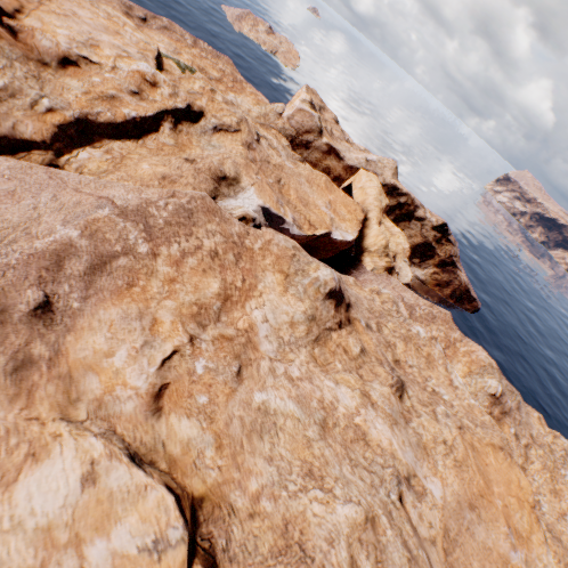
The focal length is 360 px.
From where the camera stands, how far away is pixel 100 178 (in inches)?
997

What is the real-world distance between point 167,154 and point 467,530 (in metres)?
34.0

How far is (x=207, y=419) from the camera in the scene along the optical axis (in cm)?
1726

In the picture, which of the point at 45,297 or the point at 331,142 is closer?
the point at 45,297

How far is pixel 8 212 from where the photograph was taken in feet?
59.2

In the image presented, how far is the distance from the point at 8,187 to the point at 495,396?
156ft

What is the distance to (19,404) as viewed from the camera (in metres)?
12.3

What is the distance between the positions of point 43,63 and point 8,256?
21.7 metres

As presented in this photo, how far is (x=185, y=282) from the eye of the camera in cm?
2074

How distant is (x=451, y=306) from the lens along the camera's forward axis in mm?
71496

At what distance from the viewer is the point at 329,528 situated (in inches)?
601

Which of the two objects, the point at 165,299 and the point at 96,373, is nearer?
the point at 96,373

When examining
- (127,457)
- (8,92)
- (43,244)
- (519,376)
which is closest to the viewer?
(127,457)

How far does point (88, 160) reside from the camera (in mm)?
25696

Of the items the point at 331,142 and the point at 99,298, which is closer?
the point at 99,298

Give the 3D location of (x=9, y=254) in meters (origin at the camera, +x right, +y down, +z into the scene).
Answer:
(-11.97, -1.28, 14.98)

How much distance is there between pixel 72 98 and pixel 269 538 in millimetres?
31070

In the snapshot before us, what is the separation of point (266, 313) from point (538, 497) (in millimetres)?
36329

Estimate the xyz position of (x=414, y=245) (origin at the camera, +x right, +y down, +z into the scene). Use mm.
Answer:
(23164, -6924, 67601)

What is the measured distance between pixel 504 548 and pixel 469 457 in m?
4.98

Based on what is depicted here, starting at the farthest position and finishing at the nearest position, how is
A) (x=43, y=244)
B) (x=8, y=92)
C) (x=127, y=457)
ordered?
(x=8, y=92), (x=43, y=244), (x=127, y=457)

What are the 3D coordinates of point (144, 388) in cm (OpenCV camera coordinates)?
(-638, 473, 1616)

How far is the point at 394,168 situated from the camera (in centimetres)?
6671
